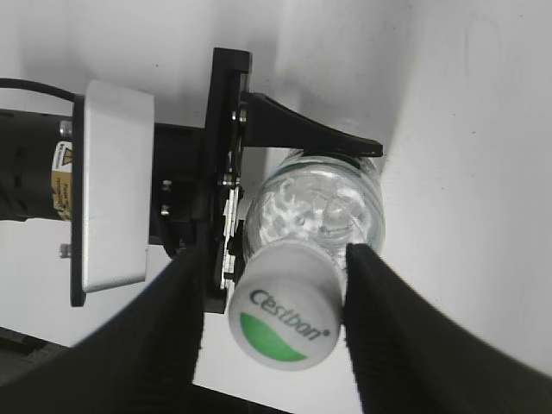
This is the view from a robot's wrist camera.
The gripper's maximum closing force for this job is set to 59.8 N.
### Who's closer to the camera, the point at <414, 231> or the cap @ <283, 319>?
the cap @ <283, 319>

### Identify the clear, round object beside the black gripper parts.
It is a clear plastic bottle.

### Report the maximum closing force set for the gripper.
59.8 N

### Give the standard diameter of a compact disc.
12 centimetres

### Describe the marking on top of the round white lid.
It has the word "Cestbon" in green letters above a solid green shape.

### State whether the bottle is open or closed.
The bottle is closed, with its lid on.

